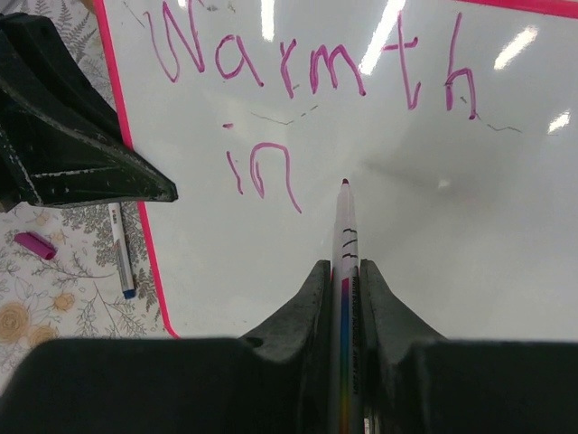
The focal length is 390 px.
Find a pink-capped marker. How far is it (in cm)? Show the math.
Location: (29, 240)
Edge pixels: (18, 233), (55, 255)
Apparent size = √((55 − 18)² + (255 − 233)²) = 43 px
True size ≈ 4.4 cm
Distance = focal length × true size ÷ apparent size = 390 × 4.4 ÷ 43 = 39.9 cm
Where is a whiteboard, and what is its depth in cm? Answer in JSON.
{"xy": [539, 189], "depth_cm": 19.6}
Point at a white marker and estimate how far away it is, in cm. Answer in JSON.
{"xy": [119, 239], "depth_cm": 38.4}
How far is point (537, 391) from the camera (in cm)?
3.0
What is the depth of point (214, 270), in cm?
28.3
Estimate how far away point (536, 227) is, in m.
0.206
